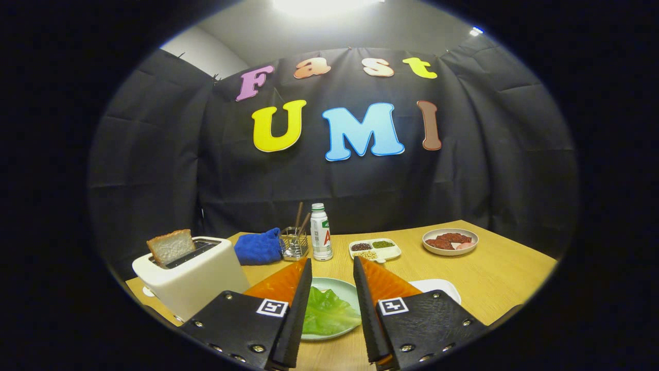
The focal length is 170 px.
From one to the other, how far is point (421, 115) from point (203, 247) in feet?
3.278

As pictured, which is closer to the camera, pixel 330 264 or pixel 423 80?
pixel 330 264

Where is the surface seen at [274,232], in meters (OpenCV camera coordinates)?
(-0.221, 0.169, 0.575)

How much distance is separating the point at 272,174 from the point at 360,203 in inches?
17.71

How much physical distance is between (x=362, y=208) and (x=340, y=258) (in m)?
0.309

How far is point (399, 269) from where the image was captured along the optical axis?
401 millimetres

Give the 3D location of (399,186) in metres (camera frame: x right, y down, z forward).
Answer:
(0.296, -0.032, 0.733)

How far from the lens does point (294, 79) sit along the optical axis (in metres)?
0.770

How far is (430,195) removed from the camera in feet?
2.373

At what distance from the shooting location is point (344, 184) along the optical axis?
75.1cm

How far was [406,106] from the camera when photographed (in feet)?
2.282

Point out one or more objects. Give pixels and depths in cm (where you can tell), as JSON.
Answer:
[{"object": "pale green plate", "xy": [337, 287], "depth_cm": 32.3}, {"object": "white toaster", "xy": [193, 278]}, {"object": "blue cloth", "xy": [258, 247], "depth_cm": 46.5}, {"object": "white tray", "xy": [437, 286], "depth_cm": 26.0}, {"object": "white bottle", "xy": [321, 239], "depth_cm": 48.9}]

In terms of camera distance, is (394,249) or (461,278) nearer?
(461,278)

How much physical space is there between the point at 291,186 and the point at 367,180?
0.353 metres

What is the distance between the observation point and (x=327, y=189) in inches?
29.90

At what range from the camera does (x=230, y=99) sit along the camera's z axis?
810 mm

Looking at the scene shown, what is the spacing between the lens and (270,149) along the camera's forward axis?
78.1 cm

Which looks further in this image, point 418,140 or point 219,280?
point 418,140
